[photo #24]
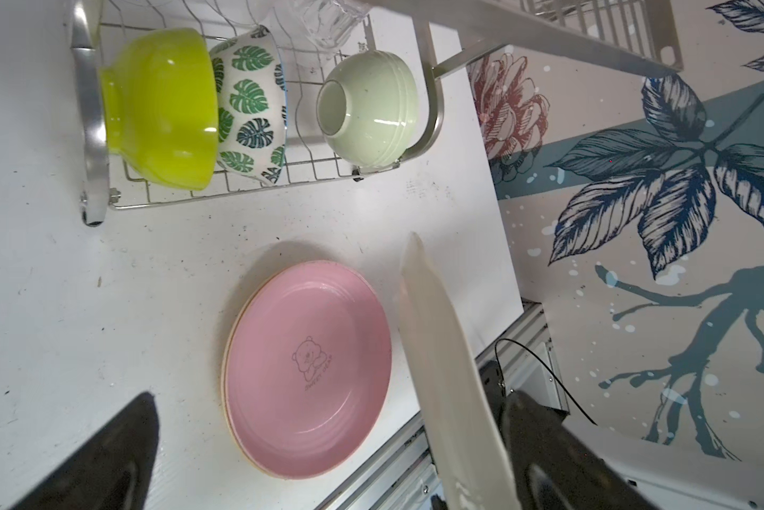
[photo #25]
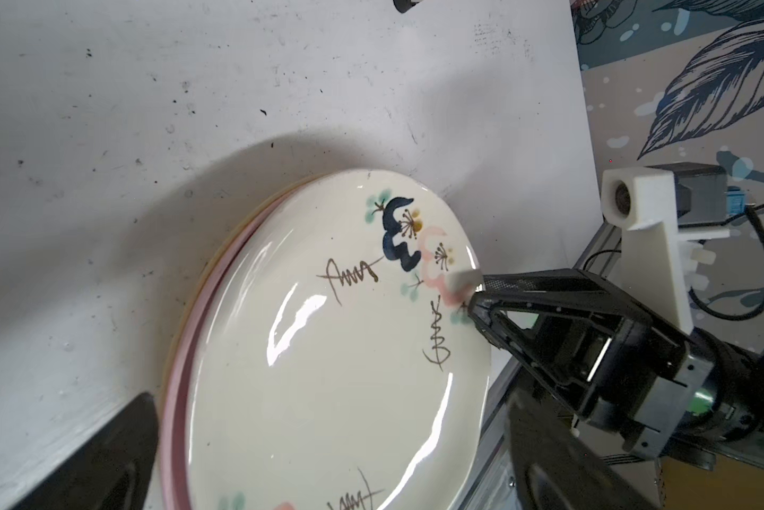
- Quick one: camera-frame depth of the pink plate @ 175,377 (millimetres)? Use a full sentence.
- The distance between the camera and the pink plate @ 175,377 comes out to 128 mm.
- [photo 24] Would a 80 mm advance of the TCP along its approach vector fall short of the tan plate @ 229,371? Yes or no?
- yes
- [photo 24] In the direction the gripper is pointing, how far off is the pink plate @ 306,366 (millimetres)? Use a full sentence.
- The forward distance from the fingertips along the gripper's axis to the pink plate @ 306,366 is 217 mm.
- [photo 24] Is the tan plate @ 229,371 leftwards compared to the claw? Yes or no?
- yes
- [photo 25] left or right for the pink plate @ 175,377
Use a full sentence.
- Relative to the end effector, the pink plate @ 175,377 falls on the left.
